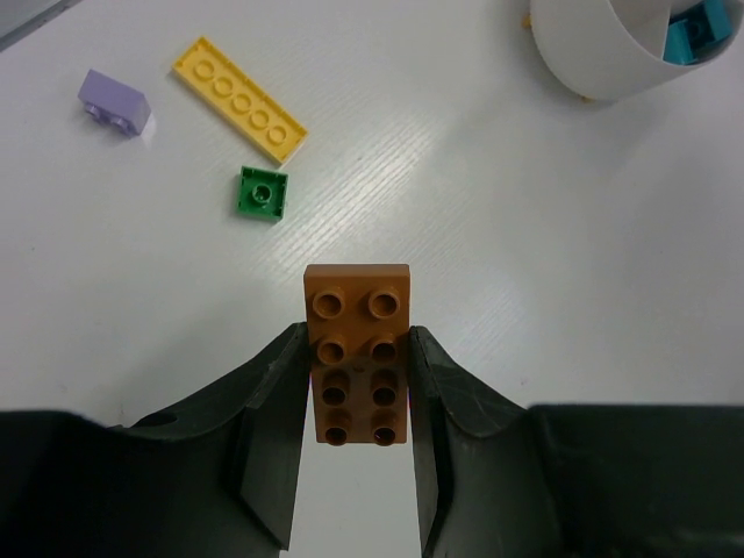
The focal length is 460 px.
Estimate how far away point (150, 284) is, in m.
0.31
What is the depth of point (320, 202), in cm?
34.2
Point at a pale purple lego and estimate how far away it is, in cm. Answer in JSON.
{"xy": [112, 101], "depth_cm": 27.1}
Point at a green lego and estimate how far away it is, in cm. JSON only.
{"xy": [264, 193], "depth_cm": 32.1}
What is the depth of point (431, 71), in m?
0.37
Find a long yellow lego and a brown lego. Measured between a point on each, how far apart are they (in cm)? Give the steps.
Long yellow lego: pixel (238, 98), depth ≈ 31.8 cm
Brown lego: pixel (358, 297), depth ≈ 13.5 cm
Difference in the image plane ≈ 16.3 cm
Depth difference = 31.8 - 13.5 = 18.3 cm
Straight-line distance = sqrt(difference in the image plane^2 + depth difference^2) = sqrt(16.3^2 + 18.3^2) = 24.5 cm
